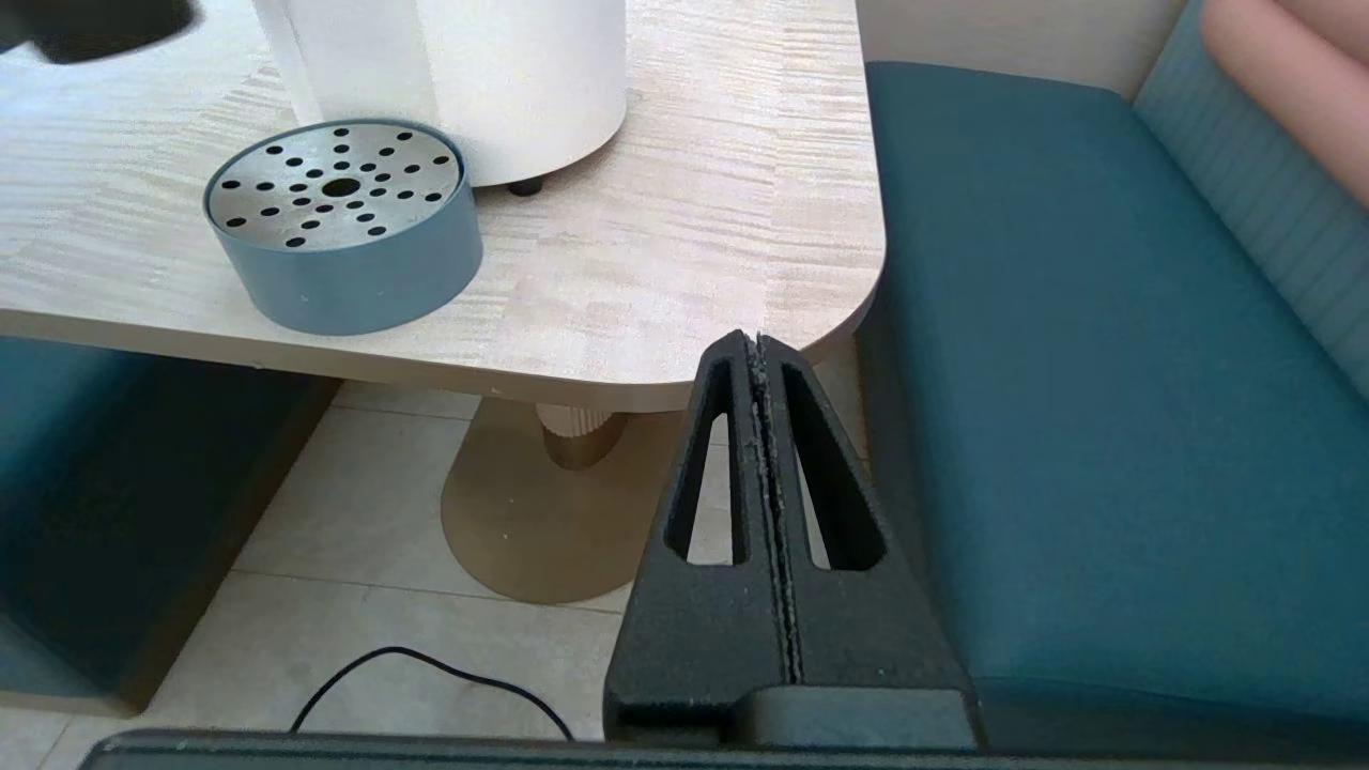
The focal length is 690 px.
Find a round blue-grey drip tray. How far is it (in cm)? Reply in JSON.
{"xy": [339, 204], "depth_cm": 32.9}
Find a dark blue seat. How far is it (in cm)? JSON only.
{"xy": [1119, 426], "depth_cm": 71.8}
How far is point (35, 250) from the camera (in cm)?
36.7
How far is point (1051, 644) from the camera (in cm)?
56.1
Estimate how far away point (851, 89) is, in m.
0.539
